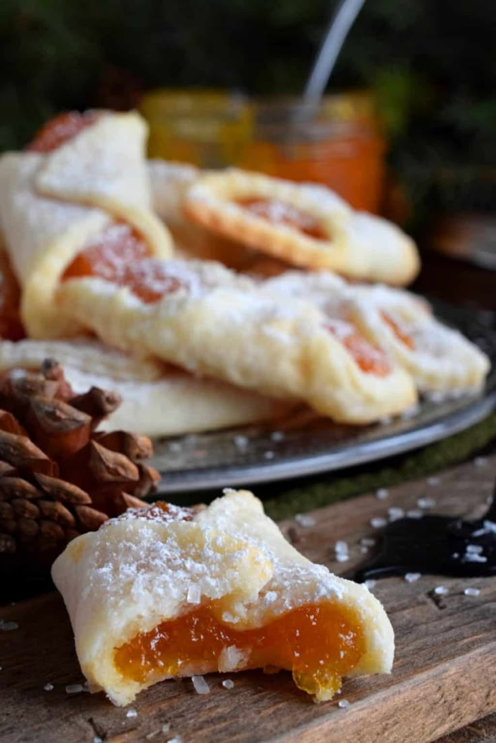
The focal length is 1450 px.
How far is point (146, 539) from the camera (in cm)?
34.6
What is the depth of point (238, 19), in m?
0.702
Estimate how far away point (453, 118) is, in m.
0.707
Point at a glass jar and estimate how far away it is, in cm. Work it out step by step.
Pixel: (320, 145)
Opposite edges: (251, 129), (383, 161)
Apparent size = sqrt((383 - 251)^2 + (161 - 129)^2) = 136 px
True size: about 6.0 cm
Distance = focal length * true size / apparent size = 1450 * 6.0 / 136 = 64.0 cm
